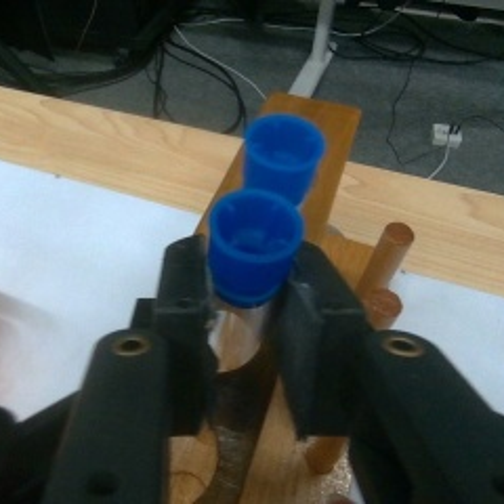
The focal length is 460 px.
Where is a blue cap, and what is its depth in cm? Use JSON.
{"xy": [255, 240], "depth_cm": 8.1}
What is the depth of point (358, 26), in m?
1.673
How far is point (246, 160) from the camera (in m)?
0.078
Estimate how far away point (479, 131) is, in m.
1.294
